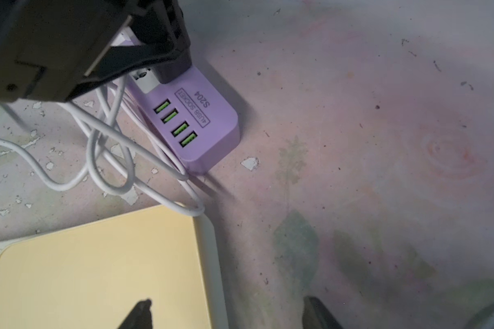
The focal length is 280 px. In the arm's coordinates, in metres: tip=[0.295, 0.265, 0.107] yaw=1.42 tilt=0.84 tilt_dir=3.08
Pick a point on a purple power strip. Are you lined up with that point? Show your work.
Purple power strip: pixel (202, 129)
Spot straight below the gripper: (236, 292)
Gap right in the picture ≈ -0.021 m
Gap up in the picture ≈ 0.095 m
Picture right, in the arm's axes = (cos(yaw), sin(yaw)) = (cos(1.42), sin(1.42)) = (0.150, 0.989)
Picture up, in the arm's axes = (-sin(yaw), cos(yaw)) = (-0.989, 0.150)
Move = gap right × picture right + gap up × picture up = -0.021 × (0.150, 0.989) + 0.095 × (-0.989, 0.150) = (-0.097, -0.007) m
Goal = tip + move = (0.295, 0.265) + (-0.097, -0.007) = (0.198, 0.258) m
Distance to move = √((-0.097)² + (-0.007)²) = 0.097 m
Lined up (within 0.02 m)? 0.097 ≥ 0.02, so no
